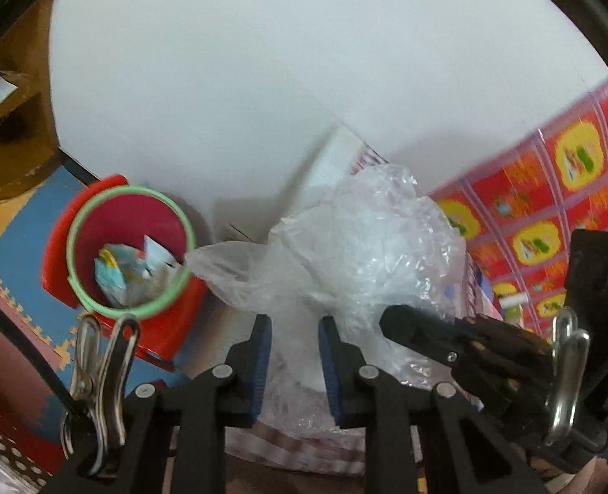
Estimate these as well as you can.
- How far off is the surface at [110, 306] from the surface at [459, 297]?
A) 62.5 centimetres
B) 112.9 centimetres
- A
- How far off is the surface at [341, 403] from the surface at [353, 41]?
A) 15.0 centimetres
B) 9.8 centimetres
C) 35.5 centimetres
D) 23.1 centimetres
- C
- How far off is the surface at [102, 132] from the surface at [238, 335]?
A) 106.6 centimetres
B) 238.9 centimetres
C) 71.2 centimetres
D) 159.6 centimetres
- C
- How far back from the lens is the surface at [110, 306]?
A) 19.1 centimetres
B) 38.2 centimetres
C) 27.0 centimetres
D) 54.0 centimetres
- B
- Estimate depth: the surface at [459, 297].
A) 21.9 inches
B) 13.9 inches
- B
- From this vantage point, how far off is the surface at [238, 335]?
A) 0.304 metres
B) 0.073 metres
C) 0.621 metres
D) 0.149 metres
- D
